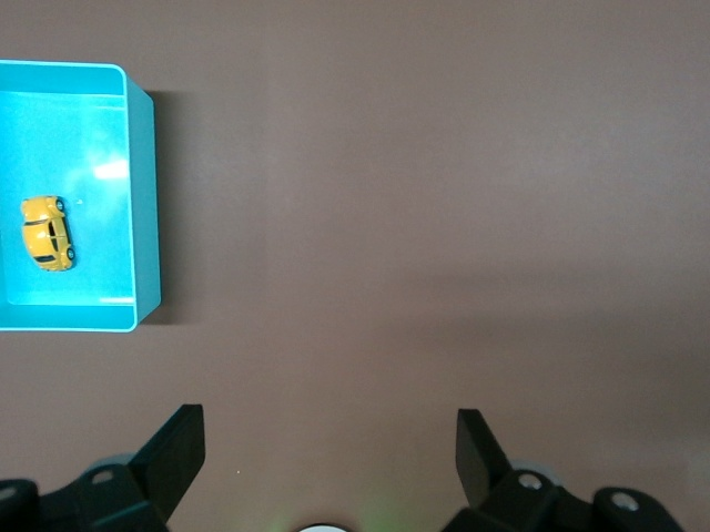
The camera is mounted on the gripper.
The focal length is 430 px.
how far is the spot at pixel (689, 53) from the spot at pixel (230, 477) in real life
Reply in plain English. Looks like 37.4 in.
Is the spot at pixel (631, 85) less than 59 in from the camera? yes
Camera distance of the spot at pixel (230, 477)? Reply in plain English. About 26.9 in.
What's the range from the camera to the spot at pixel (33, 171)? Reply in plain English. Estimated at 23.8 in.
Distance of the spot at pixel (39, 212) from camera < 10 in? no
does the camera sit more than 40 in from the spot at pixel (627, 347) no
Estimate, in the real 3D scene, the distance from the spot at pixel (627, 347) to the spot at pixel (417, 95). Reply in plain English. Best guess: 20.4 in.
